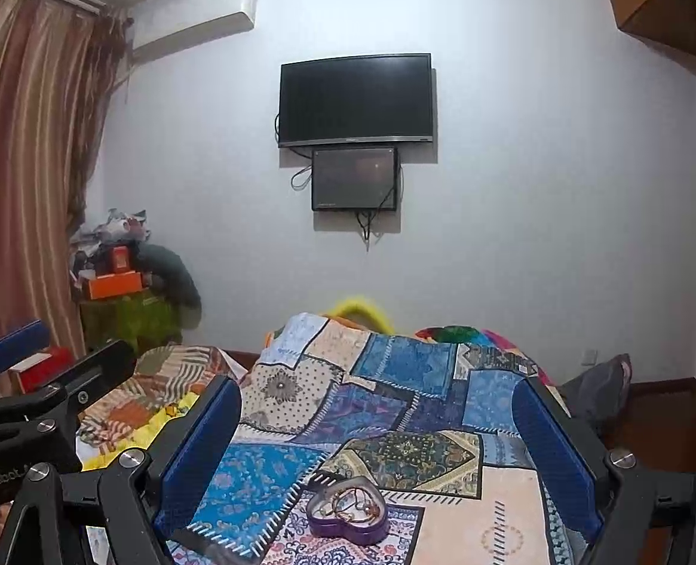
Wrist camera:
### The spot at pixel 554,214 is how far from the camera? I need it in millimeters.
1529 mm.

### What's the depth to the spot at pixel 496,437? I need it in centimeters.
57.9 cm.

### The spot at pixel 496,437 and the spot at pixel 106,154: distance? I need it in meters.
2.611 m.

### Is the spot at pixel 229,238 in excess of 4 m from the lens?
No.

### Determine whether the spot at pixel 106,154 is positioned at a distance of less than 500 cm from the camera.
Yes.

